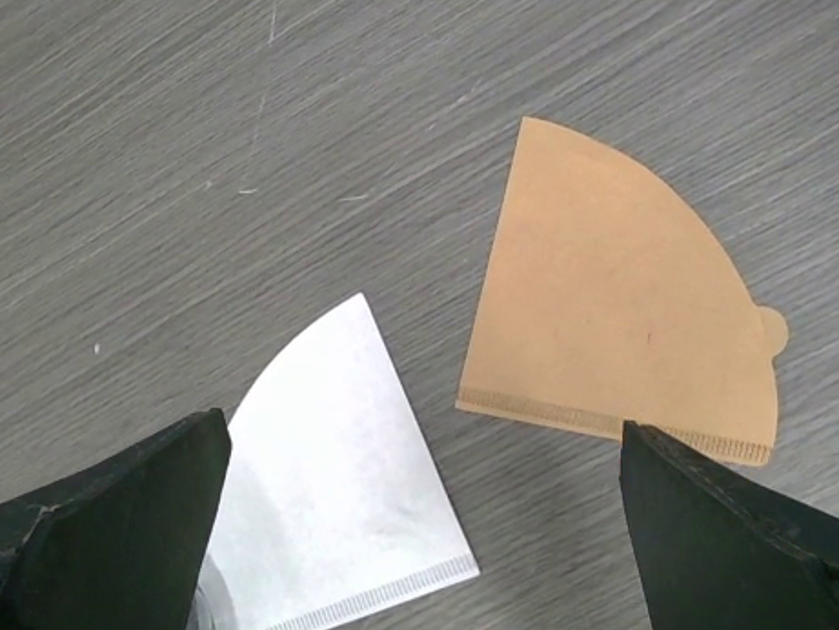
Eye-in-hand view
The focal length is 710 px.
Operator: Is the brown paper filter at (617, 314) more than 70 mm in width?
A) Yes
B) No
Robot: A)
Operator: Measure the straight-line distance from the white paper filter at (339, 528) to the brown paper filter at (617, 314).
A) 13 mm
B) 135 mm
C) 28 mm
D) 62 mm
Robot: B)
